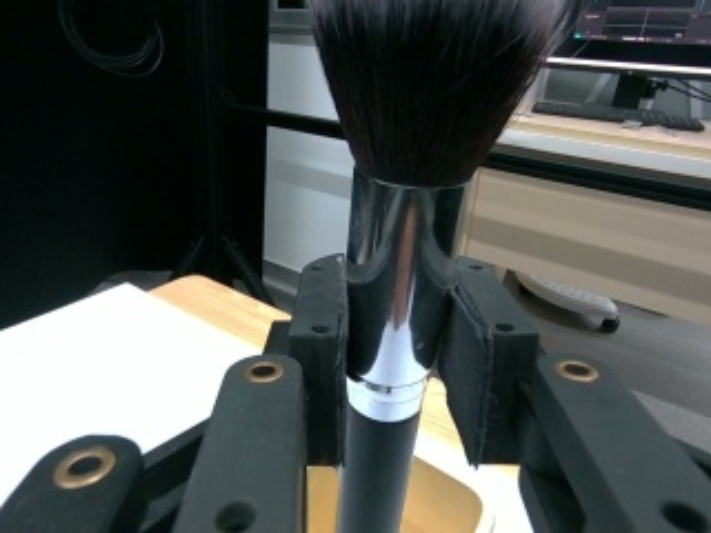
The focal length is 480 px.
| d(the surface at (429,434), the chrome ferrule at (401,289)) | 33.6 cm. |
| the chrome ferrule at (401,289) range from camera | 8.5 cm. |
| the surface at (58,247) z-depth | 131.1 cm. |
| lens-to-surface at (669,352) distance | 166.6 cm. |
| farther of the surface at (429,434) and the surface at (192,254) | The surface at (192,254). |
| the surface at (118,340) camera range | 46.8 cm. |
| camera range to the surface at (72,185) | 129.8 cm. |
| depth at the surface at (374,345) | 9.2 cm. |
